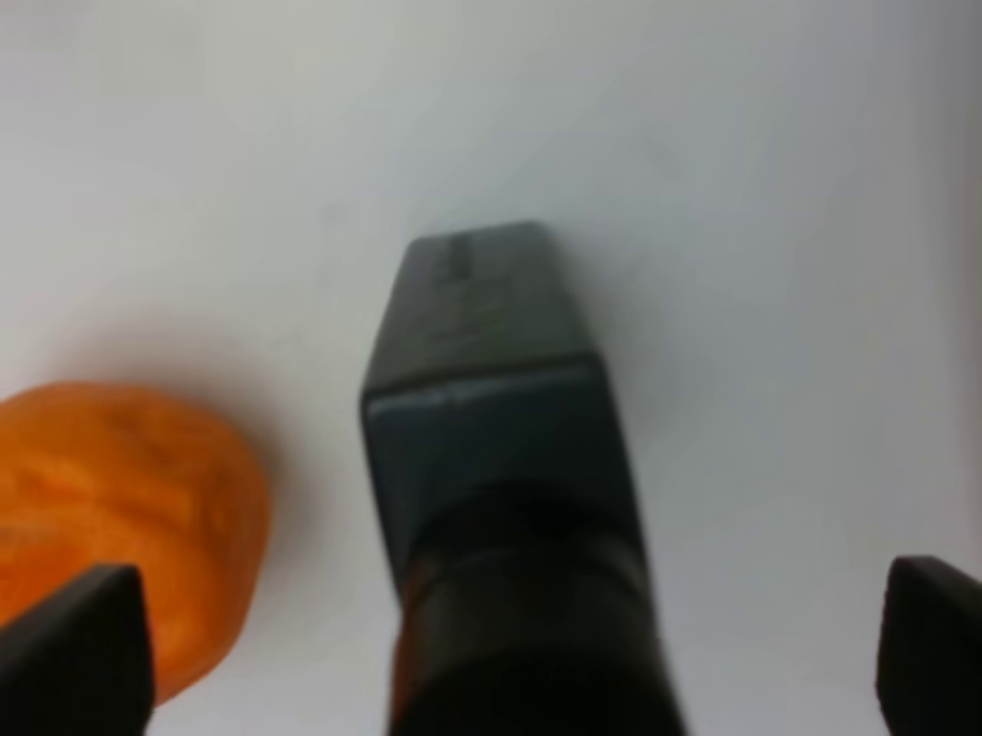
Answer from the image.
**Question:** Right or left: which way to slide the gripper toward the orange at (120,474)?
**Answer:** left

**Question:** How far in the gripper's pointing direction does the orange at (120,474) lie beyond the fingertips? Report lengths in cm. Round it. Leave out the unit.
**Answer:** 6

